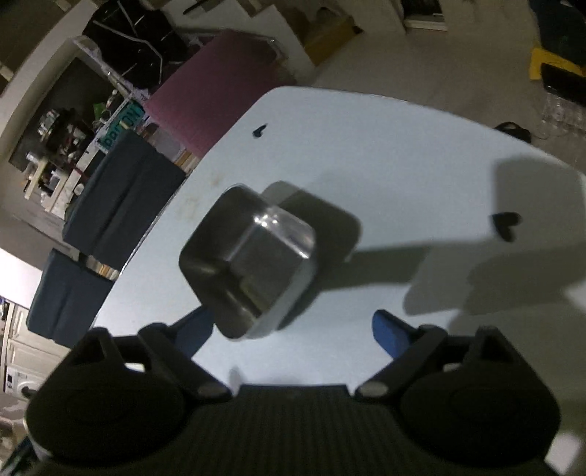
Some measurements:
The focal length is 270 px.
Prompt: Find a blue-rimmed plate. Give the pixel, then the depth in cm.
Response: I can't see the blue-rimmed plate here.

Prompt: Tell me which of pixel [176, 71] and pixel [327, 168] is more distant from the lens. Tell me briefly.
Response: Pixel [176, 71].

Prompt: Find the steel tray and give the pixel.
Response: [249, 256]

